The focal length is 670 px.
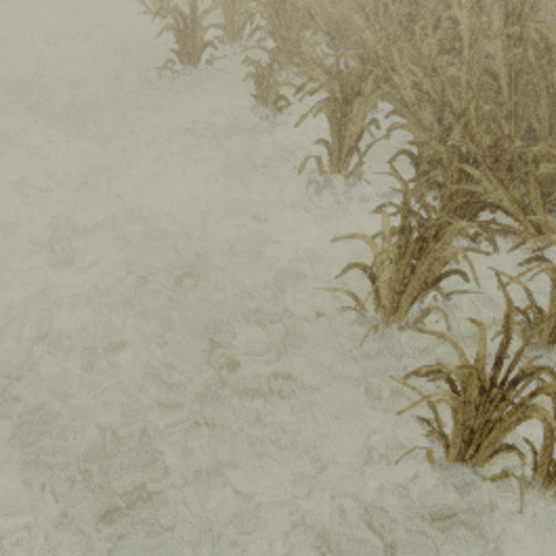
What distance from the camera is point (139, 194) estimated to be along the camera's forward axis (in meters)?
7.70

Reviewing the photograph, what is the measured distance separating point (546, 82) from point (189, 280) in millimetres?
3799

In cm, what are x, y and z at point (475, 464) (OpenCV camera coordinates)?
(121, 120, 466)

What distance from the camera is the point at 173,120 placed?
908 centimetres

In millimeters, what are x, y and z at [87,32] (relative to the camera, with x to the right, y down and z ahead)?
(-3356, -4298, 11279)

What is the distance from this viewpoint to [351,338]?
245 inches

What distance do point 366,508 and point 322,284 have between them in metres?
2.38

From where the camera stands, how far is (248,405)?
18.1 feet

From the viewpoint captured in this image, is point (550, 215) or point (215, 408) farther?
point (550, 215)

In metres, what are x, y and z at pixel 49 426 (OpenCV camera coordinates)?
(-1.84, 1.20, 5.14)

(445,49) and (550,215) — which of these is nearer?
(550,215)

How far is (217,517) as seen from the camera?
4.76 meters

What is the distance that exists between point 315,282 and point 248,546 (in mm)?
2836

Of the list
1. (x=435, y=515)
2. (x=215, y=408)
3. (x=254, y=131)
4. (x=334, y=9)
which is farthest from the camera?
(x=334, y=9)

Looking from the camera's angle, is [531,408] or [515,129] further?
[515,129]

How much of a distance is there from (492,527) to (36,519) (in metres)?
3.15

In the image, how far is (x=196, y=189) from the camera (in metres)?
7.84

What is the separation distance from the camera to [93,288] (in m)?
6.41

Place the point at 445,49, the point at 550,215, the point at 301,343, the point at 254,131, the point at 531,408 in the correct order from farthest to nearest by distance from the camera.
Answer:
the point at 254,131
the point at 445,49
the point at 550,215
the point at 301,343
the point at 531,408

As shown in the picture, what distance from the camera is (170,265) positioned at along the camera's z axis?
677 centimetres

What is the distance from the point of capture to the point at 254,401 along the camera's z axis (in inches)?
219

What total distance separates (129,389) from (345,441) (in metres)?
1.77

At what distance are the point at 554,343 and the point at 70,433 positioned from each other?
3772 millimetres
